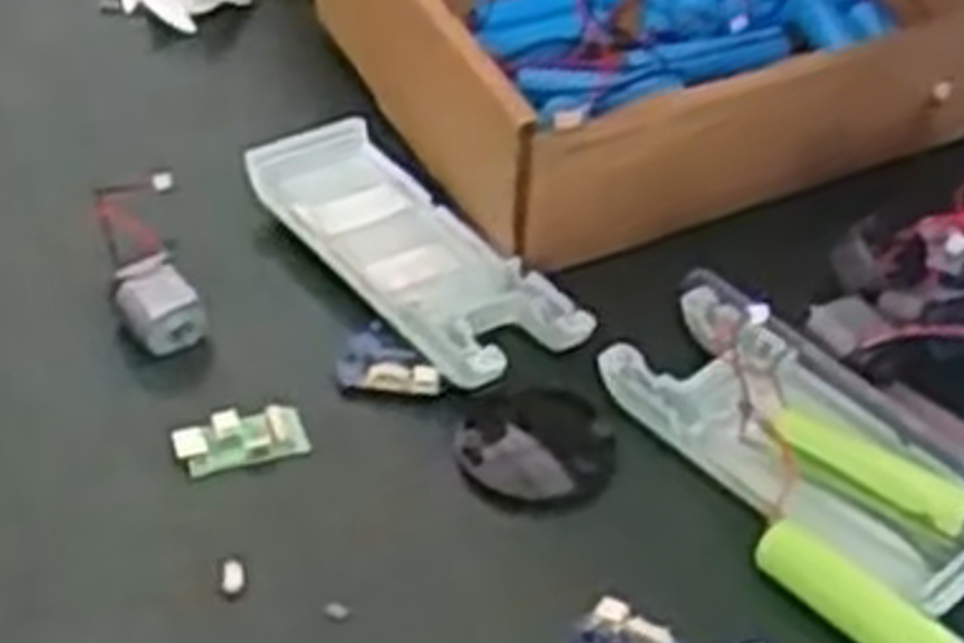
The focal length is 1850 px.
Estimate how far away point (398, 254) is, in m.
0.483
